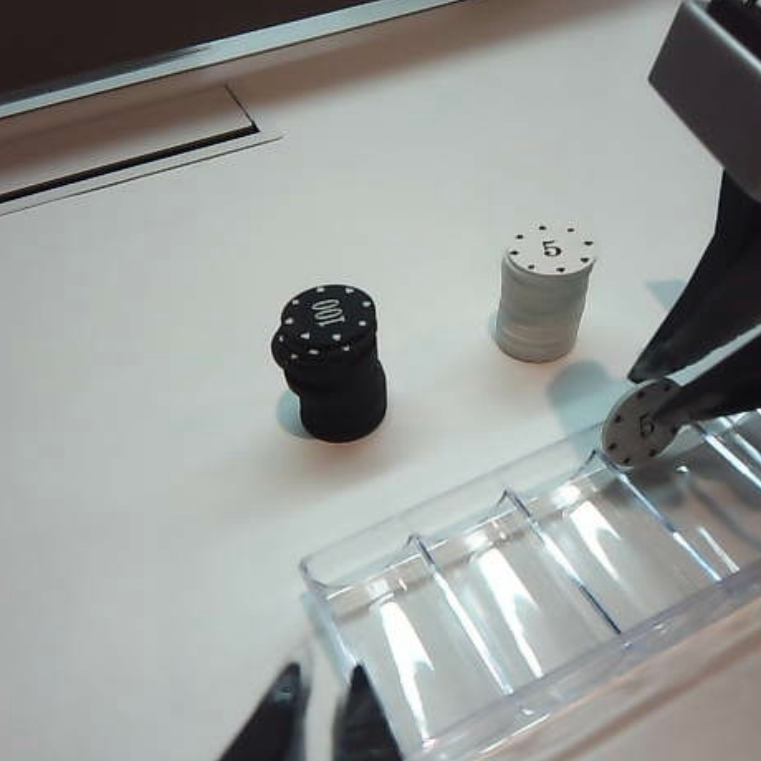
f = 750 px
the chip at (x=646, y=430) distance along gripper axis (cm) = 18
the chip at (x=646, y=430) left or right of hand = right
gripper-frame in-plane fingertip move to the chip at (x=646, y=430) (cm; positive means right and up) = [10, -7]
